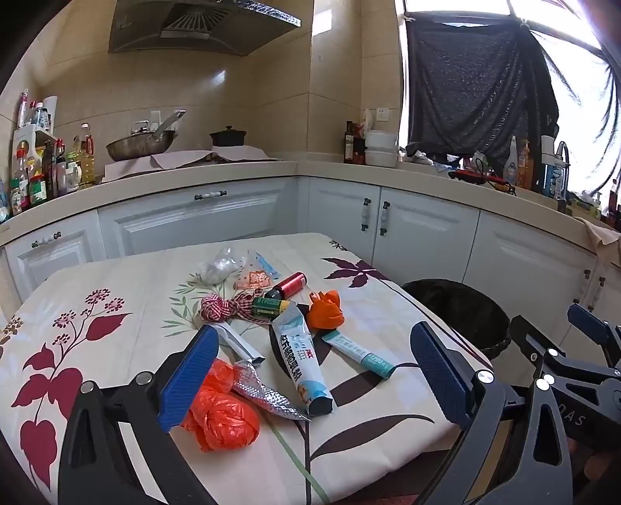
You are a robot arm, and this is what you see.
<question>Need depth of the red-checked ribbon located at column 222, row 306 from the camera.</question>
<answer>0.264 metres</answer>
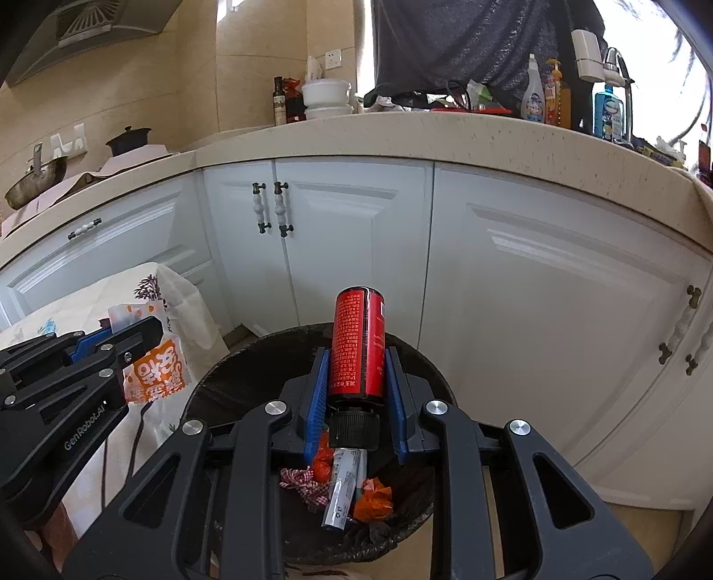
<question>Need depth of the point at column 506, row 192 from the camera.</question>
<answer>0.278 metres</answer>
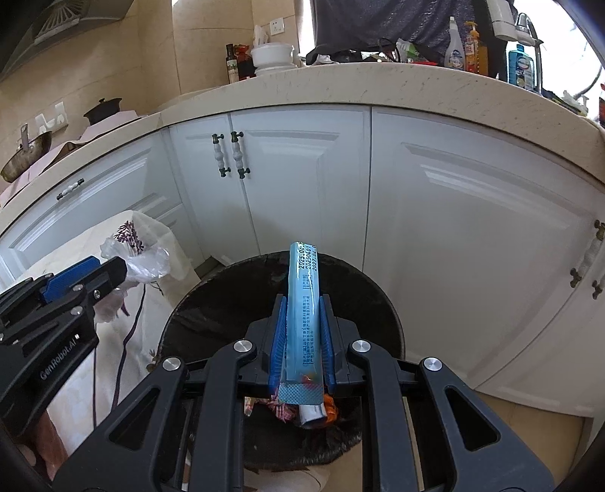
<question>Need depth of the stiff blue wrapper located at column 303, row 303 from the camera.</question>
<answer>0.115 metres</answer>
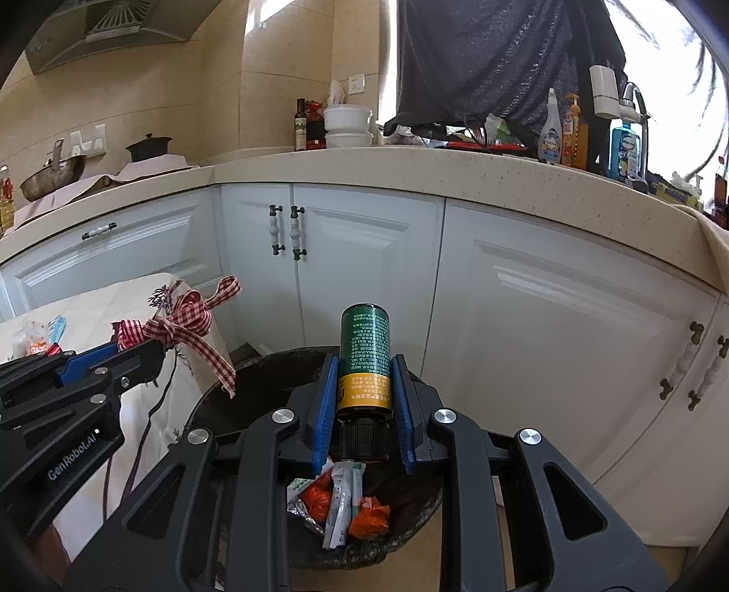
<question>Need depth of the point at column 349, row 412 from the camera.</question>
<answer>0.102 metres</answer>
